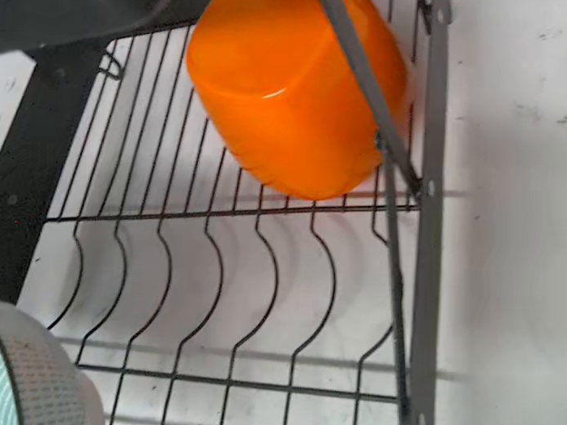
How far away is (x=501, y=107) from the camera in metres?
0.307

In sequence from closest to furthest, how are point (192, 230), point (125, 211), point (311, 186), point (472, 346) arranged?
point (472, 346)
point (311, 186)
point (192, 230)
point (125, 211)

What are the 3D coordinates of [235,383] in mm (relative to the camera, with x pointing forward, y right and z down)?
(290, -24, 81)

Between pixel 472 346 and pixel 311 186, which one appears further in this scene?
pixel 311 186

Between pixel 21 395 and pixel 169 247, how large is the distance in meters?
0.169

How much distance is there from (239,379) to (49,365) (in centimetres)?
11.5

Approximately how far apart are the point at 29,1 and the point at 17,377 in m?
0.128

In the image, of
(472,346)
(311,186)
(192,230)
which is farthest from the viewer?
(192,230)

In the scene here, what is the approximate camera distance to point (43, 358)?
0.196 meters

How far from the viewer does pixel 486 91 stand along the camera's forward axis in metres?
0.316

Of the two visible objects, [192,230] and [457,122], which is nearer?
[457,122]

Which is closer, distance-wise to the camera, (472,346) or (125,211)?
(472,346)

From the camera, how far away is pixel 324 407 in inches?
10.57

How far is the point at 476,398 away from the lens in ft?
0.855

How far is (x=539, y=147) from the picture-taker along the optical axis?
0.290m

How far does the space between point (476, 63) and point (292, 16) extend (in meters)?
0.131

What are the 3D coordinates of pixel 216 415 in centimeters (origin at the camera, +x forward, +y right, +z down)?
(29.0, -3.3, 9.7)

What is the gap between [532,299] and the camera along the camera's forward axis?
0.265 metres

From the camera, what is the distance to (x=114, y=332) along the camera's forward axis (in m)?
0.339

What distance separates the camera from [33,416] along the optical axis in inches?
7.08

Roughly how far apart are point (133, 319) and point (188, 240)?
5.4cm

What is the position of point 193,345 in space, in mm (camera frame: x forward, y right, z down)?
(312, -49, 68)

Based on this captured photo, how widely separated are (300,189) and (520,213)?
11.7cm
